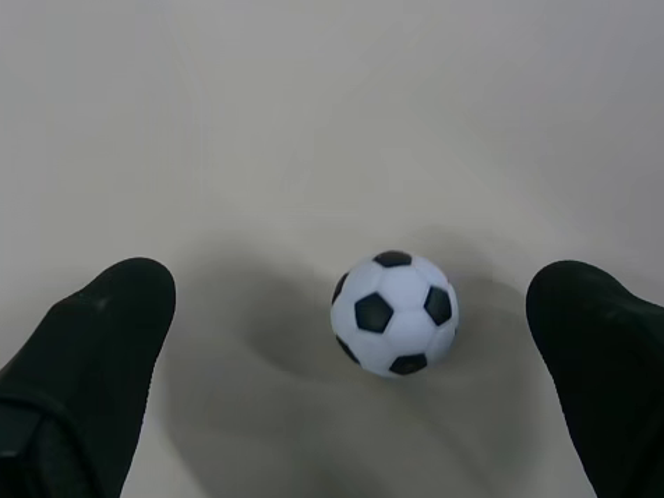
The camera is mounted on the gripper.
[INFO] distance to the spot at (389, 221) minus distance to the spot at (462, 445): 2.4 cm
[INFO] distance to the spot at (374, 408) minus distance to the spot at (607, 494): 2.7 cm
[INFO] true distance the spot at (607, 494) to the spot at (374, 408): 4.0 cm
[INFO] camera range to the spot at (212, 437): 9.6 cm
